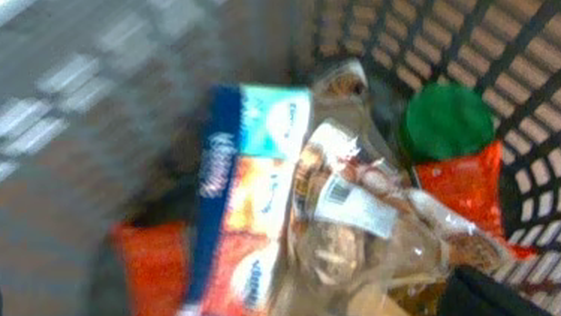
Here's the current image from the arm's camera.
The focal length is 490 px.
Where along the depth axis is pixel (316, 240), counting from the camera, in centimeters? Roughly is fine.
33 cm
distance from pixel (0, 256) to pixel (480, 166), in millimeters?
334 mm
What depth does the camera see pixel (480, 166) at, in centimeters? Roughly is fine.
36 cm
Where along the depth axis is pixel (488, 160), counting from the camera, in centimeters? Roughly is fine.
36 cm
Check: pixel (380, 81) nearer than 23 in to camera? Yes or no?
yes
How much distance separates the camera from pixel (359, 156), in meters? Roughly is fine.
0.36 m
